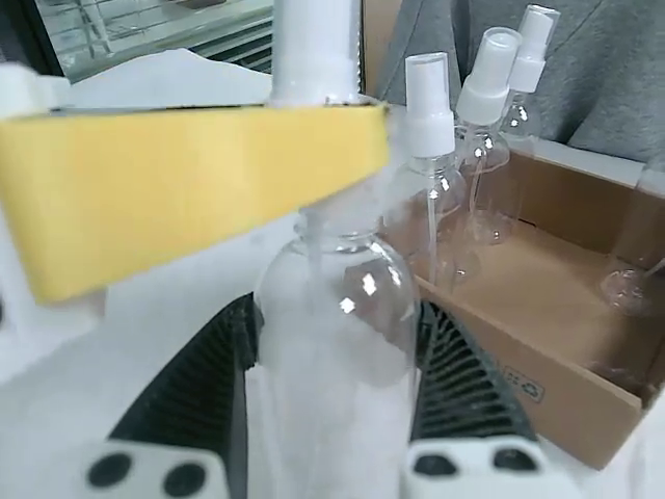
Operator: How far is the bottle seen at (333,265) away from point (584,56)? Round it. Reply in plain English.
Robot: I'd say 35 centimetres.
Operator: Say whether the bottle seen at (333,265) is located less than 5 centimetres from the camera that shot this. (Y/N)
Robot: N
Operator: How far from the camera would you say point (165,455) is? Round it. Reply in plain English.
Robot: Roughly 8 centimetres.
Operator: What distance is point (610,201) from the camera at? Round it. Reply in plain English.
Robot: It's roughly 28 centimetres from the lens.
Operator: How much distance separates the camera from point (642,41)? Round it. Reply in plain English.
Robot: Roughly 34 centimetres from the viewpoint.
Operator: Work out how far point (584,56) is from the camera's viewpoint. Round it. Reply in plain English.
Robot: The depth is 37 centimetres.
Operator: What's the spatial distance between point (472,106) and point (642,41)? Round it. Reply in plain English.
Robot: roughly 19 centimetres
